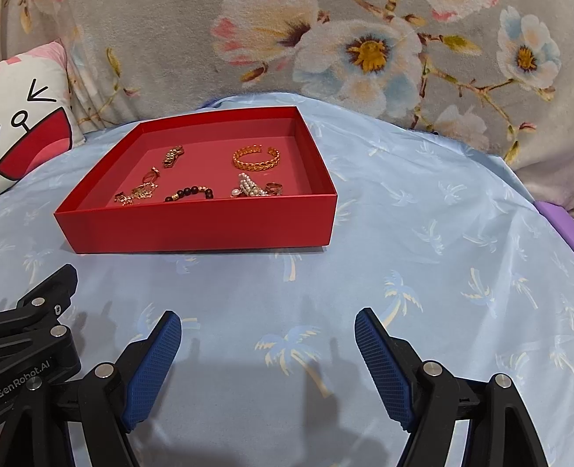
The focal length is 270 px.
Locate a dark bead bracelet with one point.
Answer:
[188,192]

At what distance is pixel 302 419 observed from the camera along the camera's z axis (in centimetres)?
11.9

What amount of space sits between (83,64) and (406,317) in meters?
0.72

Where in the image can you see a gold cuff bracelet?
[256, 158]

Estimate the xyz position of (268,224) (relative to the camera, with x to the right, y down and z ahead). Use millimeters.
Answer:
(-14, -7, 200)

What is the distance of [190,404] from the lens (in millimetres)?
118

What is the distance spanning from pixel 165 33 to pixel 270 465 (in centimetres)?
57.2

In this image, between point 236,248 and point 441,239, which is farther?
point 441,239

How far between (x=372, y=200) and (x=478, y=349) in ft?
0.65

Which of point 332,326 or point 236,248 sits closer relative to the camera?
point 332,326

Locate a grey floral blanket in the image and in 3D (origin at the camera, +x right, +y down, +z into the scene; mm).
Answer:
(355, 37), at (113, -308, 337)

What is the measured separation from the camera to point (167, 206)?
0.18 m

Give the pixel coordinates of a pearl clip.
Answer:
(250, 187)

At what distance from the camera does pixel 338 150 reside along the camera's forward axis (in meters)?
0.36

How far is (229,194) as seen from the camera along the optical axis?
27.7 cm

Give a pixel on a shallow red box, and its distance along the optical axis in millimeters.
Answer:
[197, 231], 198 millimeters

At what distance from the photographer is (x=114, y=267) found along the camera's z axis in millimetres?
194

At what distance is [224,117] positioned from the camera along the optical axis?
0.37 metres

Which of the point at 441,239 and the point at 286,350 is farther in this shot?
the point at 441,239

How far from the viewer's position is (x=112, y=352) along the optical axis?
13.4 centimetres

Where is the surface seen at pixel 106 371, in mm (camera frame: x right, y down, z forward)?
(-53, 41, 59)

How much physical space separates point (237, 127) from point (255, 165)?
110 mm
